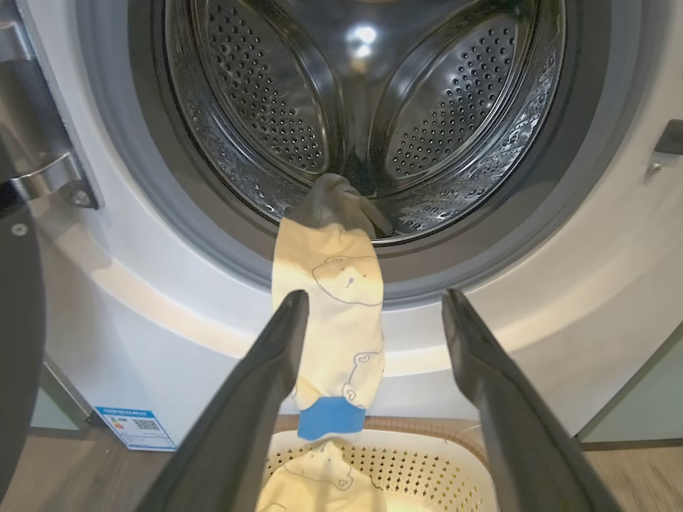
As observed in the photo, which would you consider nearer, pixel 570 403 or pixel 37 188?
pixel 37 188

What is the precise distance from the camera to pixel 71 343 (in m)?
0.346

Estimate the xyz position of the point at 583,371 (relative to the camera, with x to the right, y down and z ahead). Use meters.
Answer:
(0.249, 0.121, 0.336)

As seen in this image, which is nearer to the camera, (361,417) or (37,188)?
(37,188)

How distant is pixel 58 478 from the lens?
496 millimetres

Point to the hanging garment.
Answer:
[331,312]

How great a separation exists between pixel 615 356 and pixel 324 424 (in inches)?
11.74

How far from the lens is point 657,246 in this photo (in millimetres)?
237

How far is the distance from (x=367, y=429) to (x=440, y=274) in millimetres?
225

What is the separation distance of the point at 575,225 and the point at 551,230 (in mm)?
20

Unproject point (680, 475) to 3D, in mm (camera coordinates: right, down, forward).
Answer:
(532, 349, 478)

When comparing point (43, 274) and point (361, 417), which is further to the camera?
point (361, 417)

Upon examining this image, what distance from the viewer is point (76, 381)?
397mm

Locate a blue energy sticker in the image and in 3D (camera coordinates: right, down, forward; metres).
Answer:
[135, 427], at (-0.262, 0.218, 0.462)

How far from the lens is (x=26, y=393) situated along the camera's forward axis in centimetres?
24.7

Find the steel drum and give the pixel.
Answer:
[364, 107]

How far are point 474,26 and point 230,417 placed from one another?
0.566m

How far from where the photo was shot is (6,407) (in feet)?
0.760

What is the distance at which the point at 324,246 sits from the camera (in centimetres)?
35.6

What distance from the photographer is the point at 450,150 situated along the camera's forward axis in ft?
1.818
